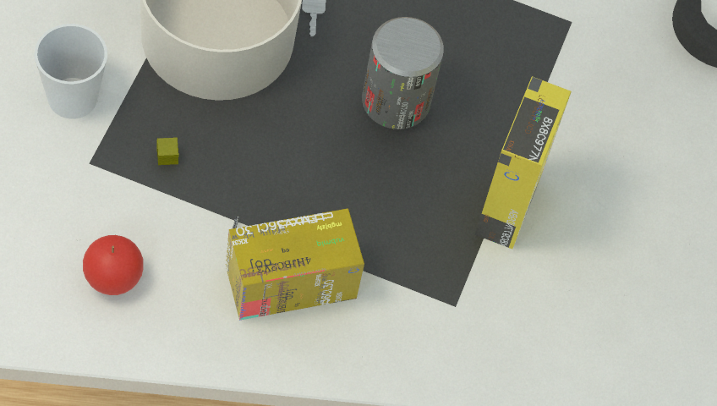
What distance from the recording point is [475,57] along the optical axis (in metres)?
2.204

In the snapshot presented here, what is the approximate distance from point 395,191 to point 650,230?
271mm

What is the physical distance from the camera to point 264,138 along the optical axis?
83.67 inches

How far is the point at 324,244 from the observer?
78.04 inches

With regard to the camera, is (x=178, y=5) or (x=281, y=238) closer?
(x=281, y=238)

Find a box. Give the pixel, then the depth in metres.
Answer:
(293,264), 1.968 metres

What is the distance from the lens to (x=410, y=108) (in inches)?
83.04

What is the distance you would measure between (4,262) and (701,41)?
78.7 cm

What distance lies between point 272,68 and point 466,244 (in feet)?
0.909

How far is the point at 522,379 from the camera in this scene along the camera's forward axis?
2.017 meters

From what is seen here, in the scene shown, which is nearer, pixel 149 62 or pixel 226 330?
pixel 226 330

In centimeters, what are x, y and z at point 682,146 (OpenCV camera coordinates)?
(34.9, -6.1, 217.5)

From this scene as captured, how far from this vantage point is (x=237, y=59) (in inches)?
81.73

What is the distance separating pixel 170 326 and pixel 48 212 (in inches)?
7.01

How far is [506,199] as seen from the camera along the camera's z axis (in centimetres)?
201.4

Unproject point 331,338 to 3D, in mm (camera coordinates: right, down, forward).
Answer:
(-27, 136, 2018)

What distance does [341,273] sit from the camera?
78.05 inches

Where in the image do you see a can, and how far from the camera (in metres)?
[402, 73], 2.054 metres
